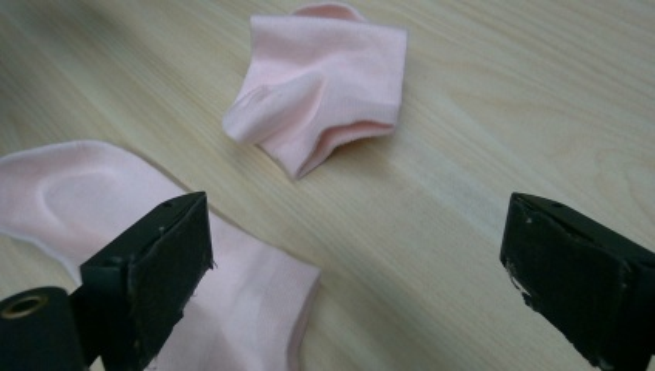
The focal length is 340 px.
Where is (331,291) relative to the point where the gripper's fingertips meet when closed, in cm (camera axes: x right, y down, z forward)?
(-0.7, 4.1, 3.9)

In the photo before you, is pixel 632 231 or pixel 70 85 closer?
pixel 632 231

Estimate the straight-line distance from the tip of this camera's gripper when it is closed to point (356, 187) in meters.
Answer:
0.055

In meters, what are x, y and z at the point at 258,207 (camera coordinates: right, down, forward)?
(-0.034, 0.011, 0.168)

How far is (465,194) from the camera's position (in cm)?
16.0

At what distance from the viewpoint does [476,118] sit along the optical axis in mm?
173

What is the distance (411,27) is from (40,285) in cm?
24.2

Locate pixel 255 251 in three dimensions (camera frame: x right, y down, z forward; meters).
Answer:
(-0.034, 0.031, 0.160)

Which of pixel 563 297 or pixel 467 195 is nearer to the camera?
pixel 563 297

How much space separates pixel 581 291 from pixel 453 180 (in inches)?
3.89

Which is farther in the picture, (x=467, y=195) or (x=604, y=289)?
(x=467, y=195)

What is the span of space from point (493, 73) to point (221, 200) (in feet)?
0.523

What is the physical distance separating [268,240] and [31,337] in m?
0.115

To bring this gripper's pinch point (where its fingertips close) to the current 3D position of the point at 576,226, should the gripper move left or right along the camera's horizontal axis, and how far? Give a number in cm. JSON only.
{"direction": "right", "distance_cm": 4.4}

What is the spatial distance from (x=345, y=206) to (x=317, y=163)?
0.026m

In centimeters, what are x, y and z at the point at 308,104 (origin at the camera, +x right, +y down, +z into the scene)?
(-0.9, -4.1, 16.9)

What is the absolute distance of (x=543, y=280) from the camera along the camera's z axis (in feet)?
0.256

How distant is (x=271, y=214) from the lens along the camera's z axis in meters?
0.167

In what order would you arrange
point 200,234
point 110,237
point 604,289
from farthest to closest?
1. point 110,237
2. point 200,234
3. point 604,289

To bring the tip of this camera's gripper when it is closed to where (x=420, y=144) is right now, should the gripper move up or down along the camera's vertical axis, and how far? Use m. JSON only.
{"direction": "up", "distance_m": 0.027}

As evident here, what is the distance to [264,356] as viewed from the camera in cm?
14.5

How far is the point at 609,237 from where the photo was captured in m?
0.066

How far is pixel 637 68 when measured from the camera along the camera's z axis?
17.3 centimetres

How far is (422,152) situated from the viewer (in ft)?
0.555

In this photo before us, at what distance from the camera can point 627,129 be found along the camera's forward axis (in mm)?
163

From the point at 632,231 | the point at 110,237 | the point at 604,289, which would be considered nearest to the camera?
the point at 604,289

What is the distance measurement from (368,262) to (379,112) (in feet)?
0.224
